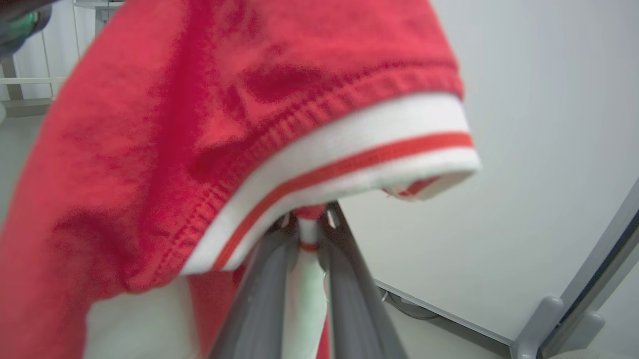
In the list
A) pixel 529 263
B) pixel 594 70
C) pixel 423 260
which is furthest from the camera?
pixel 423 260

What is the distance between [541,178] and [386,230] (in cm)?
35.0

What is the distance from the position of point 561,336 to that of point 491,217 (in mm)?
325

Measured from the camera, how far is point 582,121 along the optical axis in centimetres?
46.2

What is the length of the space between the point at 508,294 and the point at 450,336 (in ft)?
0.695

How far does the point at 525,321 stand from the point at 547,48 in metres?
0.594

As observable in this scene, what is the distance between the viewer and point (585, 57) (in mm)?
434

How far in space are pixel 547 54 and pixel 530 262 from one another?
42.0 cm

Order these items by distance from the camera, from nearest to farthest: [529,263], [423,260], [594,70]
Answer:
[594,70] → [529,263] → [423,260]

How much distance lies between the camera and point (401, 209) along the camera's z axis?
664mm

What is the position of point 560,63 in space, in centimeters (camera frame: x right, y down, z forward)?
(42.2, -20.4, 45.3)

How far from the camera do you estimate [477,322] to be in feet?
2.167

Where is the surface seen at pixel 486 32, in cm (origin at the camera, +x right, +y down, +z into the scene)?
(31.1, -27.5, 48.7)

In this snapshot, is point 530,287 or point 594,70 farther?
point 530,287

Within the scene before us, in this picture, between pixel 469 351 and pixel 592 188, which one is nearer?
pixel 592 188

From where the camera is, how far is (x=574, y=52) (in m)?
0.440

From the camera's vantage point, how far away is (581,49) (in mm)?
434

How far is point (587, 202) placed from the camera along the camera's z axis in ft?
1.614

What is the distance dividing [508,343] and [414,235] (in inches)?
13.98

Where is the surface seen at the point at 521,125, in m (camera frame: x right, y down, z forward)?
(0.388, -0.103, 0.506)

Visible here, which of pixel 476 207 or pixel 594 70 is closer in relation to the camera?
pixel 594 70

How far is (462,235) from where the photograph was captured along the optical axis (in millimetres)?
617

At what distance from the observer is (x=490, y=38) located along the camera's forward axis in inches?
19.19
